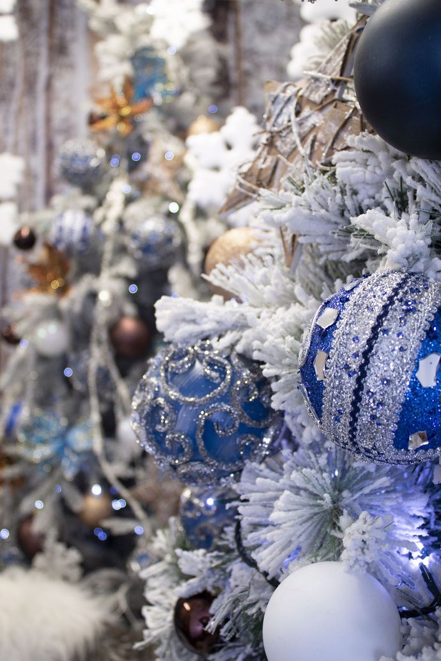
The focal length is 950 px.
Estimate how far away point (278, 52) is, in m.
1.718
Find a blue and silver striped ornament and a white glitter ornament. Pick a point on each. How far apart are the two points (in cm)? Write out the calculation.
Blue and silver striped ornament: at (73, 232), depth ≈ 149.3 cm
White glitter ornament: at (82, 162), depth ≈ 153.6 cm
Gap across the image ≈ 11.9 cm
Depth gap = 153.6 - 149.3 = 4.3 cm
Straight-line distance = sqrt(gap across the image^2 + depth gap^2) = sqrt(11.9^2 + 4.3^2) = 12.7 cm
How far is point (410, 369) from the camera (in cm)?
73.3
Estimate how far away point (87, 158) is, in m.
1.536
